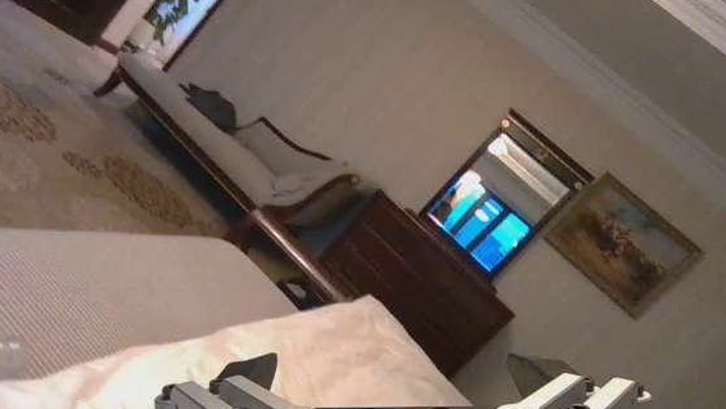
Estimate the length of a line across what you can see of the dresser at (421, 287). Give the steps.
True size ≈ 111.5 cm
Opposite edges: (349, 224), (485, 342)
Size in pixels = √((485 - 349)² + (342 - 224)²) = 180 px
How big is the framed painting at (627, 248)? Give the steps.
True size ≈ 81.7 cm
Opposite edges: (575, 202), (670, 286)
Size in pixels = √((670 - 575)² + (286 - 202)²) = 127 px
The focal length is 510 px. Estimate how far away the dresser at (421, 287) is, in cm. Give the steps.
Depth = focal length × true size / size in pixels = 510 × 111.5 / 180 = 315.9 cm
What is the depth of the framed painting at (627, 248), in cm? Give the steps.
Depth = focal length × true size / size in pixels = 510 × 81.7 / 127 = 328.1 cm
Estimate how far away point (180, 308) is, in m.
1.177
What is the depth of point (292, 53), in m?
3.877
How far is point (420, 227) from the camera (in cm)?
316.0
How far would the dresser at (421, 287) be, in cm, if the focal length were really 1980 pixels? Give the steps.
Depth = focal length × true size / size in pixels = 1980 × 111.5 / 180 = 1226.5 cm
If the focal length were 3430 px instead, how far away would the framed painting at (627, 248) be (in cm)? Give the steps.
Depth = focal length × true size / size in pixels = 3430 × 81.7 / 127 = 2206.5 cm
